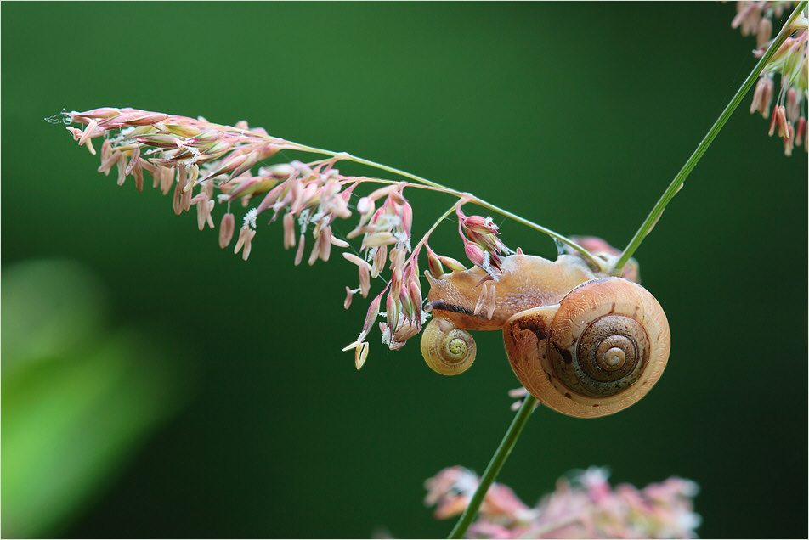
the drooping grass flower head at 294,202 camera range = 79 millimeters.
point 441,321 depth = 95 millimeters.
point 176,126 z-depth = 84 millimeters.
direct distance the drooping grass flower head at 294,202–point 441,321 = 24 millimeters.
camera depth of point 323,182 = 81 millimeters.
point 557,332 distance from lens = 89 millimeters.
Euclidean distance point 323,182 to point 557,332 = 29 millimeters.
